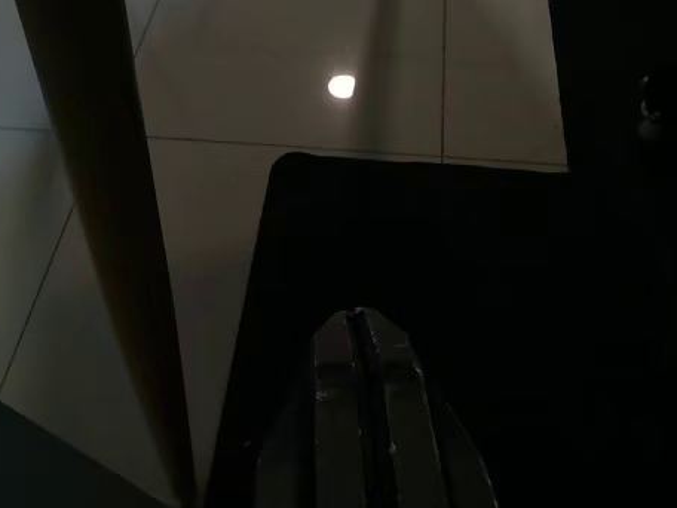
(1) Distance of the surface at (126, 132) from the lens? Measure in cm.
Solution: I'd say 32.4 cm.
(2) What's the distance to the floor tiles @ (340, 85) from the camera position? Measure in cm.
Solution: Roughly 110.0 cm.
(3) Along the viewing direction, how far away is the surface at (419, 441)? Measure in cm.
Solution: Depth: 7.5 cm.
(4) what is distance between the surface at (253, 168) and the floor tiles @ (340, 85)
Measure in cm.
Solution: Straight line: 24.2 cm.
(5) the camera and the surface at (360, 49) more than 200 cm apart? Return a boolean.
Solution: false
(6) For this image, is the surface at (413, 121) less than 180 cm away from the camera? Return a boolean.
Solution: true
